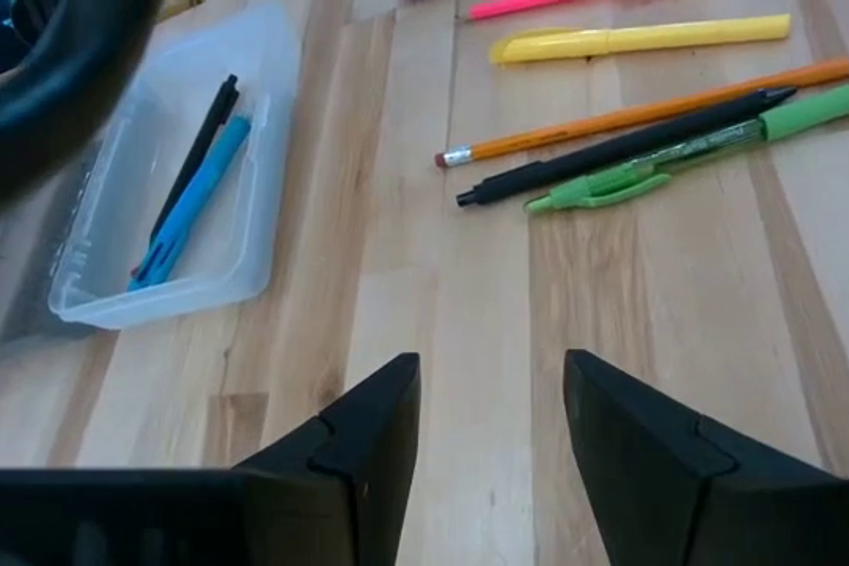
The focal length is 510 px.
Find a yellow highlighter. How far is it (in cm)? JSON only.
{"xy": [555, 41], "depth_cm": 25.8}
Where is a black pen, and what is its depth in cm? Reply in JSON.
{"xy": [536, 173], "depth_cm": 23.3}
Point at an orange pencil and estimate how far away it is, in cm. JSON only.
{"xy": [834, 69], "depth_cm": 20.0}
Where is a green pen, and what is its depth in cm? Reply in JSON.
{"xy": [607, 187], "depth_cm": 21.7}
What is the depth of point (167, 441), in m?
0.26
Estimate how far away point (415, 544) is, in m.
0.19
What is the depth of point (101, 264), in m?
0.32
